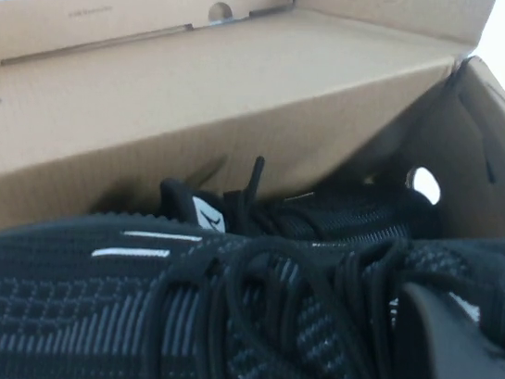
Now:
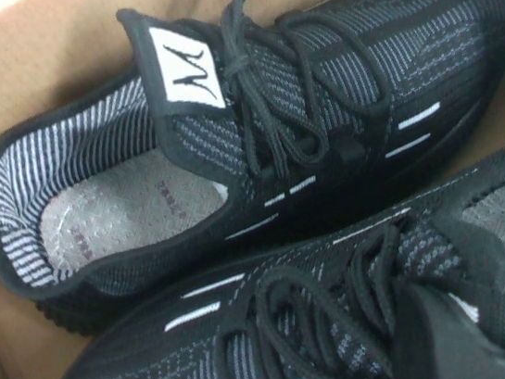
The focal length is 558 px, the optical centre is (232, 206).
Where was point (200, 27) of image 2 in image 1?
[220, 200]
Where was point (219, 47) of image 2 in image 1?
[231, 219]
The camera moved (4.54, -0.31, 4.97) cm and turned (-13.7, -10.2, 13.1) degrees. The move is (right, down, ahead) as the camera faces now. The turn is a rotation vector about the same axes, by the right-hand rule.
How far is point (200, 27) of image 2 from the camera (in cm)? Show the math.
Match in image 1: (220, 200)
Lens distortion: small
With the camera's turn undone = (220, 200) rotated by (13.7, 10.2, -13.1) degrees = (304, 55)
Parallax in x = 304 - 200 = 104 px
Pixels from centre = 304 - 232 = 72 px
Depth = (focal length × move right - pixels from centre × move ahead) / parallax = (558 × 4.54 - 72 × 4.97) / 104 = (2533.32 - 357.84) / 104 = 2175.48 / 104 = 20.9 cm
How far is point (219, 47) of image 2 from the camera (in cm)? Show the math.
Match in image 1: (231, 219)
Lens distortion: small
With the camera's turn undone = (231, 219) rotated by (13.7, 10.2, -13.1) degrees = (320, 72)
Parallax in x = 320 - 219 = 101 px
Pixels from centre = 320 - 232 = 88 px
Depth = (focal length × move right - pixels from centre × move ahead) / parallax = (558 × 4.54 - 88 × 4.97) / 101 = (2533.32 - 437.36) / 101 = 2095.96 / 101 = 20.8 cm
